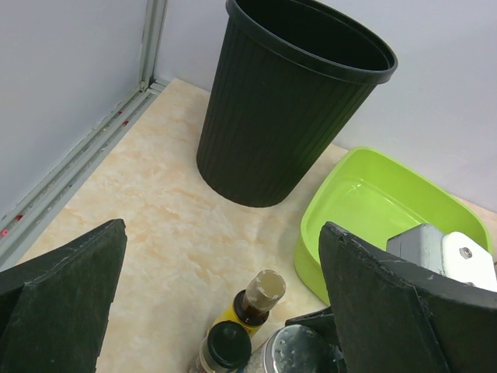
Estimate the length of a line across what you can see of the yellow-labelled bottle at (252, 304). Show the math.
Actual size ~ 3.3 cm
Opposite edges: (238, 293), (267, 317)
Size in the image = sqrt((267 - 238)**2 + (317 - 293)**2) = 38 px
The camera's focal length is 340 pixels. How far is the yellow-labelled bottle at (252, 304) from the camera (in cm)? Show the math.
Depth = focal length * actual size / size in the image = 340 * 3.3 / 38 = 29.5 cm
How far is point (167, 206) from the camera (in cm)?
51.1
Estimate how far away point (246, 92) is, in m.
0.43
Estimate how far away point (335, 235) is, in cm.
12.7
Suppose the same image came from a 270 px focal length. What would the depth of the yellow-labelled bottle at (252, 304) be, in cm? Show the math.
Depth = focal length * actual size / size in the image = 270 * 3.3 / 38 = 23.4 cm
